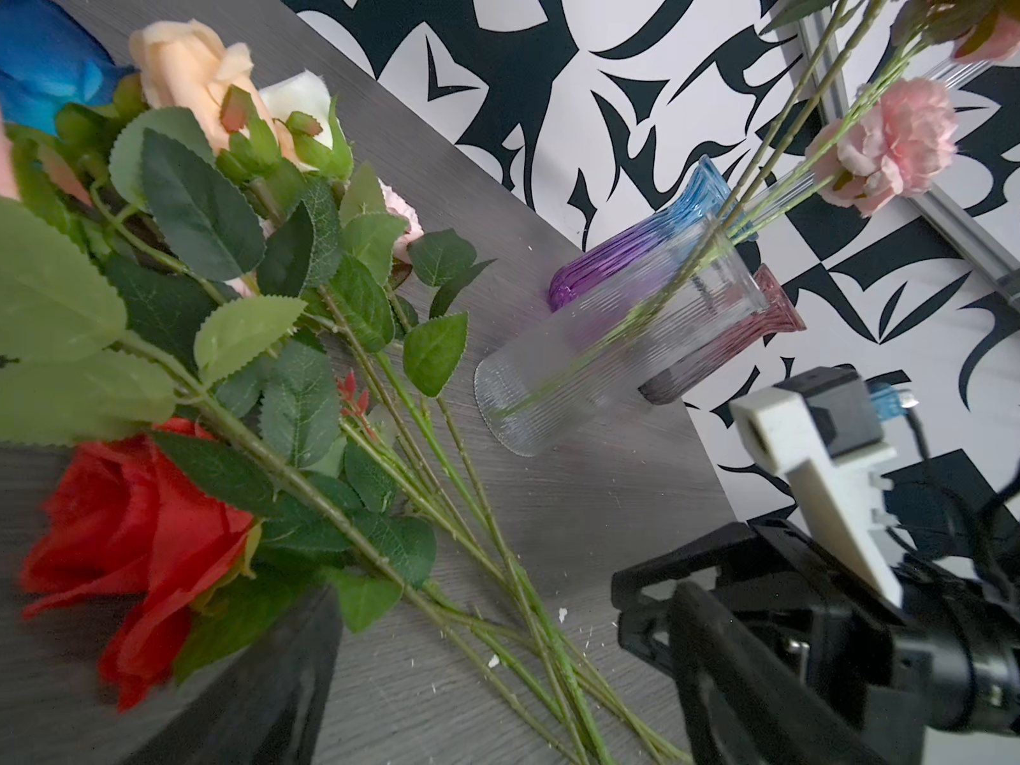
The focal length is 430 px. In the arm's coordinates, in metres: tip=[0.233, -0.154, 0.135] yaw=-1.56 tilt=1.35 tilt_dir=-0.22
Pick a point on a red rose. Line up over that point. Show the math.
Red rose: pixel (141, 535)
Spot straight below the gripper: (254, 702)
Gap right in the image: about -0.063 m
Gap up in the image: about 0.021 m
Image right, in the arm's axes = (cos(yaw), sin(yaw)) = (cos(-1.56), sin(-1.56)) = (0.011, -1.000)
Image up, in the arm's axes = (-sin(yaw), cos(yaw)) = (1.000, 0.011)
Move = gap right * image right + gap up * image up = -0.063 * (0.011, -1.000) + 0.021 * (1.000, 0.011) = (0.020, 0.063) m
Goal = tip + move = (0.233, -0.154) + (0.020, 0.063) = (0.253, -0.091) m
Distance to move = sqrt(0.020^2 + 0.063^2) = 0.066 m
Lined up before the move (within 0.02 m)? 0.066 >= 0.02, so no
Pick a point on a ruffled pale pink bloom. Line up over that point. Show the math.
Ruffled pale pink bloom: pixel (897, 147)
Spot straight below the gripper: (254, 702)
Gap right in the image: about 0.175 m
Gap up in the image: about 0.243 m
Image right, in the arm's axes = (cos(yaw), sin(yaw)) = (cos(-1.56), sin(-1.56)) = (0.011, -1.000)
Image up, in the arm's axes = (-sin(yaw), cos(yaw)) = (1.000, 0.011)
Move = gap right * image right + gap up * image up = 0.175 * (0.011, -1.000) + 0.243 * (1.000, 0.011) = (0.245, -0.172) m
Goal = tip + move = (0.233, -0.154) + (0.245, -0.172) = (0.478, -0.326) m
Distance to move = sqrt(0.245^2 + (-0.172)^2) = 0.299 m
Lined up before the move (within 0.02 m)? 0.299 >= 0.02, so no
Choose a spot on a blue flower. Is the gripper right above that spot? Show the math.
Blue flower: pixel (30, 49)
Spot straight below the gripper: (254, 702)
Gap right in the image: about -0.161 m
Gap up in the image: about 0.143 m
Image right, in the arm's axes = (cos(yaw), sin(yaw)) = (cos(-1.56), sin(-1.56)) = (0.011, -1.000)
Image up, in the arm's axes = (-sin(yaw), cos(yaw)) = (1.000, 0.011)
Move = gap right * image right + gap up * image up = -0.161 * (0.011, -1.000) + 0.143 * (1.000, 0.011) = (0.141, 0.163) m
Goal = tip + move = (0.233, -0.154) + (0.141, 0.163) = (0.374, 0.009) m
Distance to move = sqrt(0.141^2 + 0.163^2) = 0.216 m
Lined up (within 0.02 m)? 0.216 >= 0.02, so no
